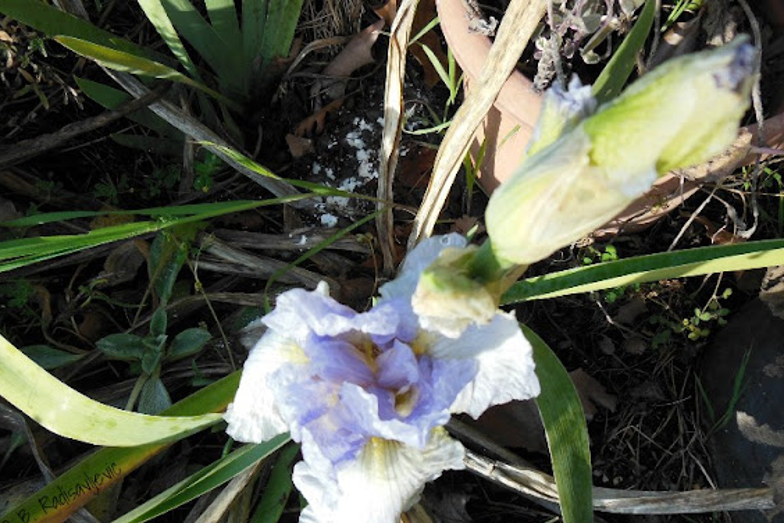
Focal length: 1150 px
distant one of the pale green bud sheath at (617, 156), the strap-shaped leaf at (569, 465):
the strap-shaped leaf
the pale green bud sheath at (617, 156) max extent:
8.8 centimetres
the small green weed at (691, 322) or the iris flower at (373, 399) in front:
the iris flower
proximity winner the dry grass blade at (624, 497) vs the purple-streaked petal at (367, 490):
the purple-streaked petal
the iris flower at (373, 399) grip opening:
8.6 centimetres
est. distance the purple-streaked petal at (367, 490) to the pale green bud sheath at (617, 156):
15.3 centimetres
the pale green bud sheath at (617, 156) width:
3.0 centimetres
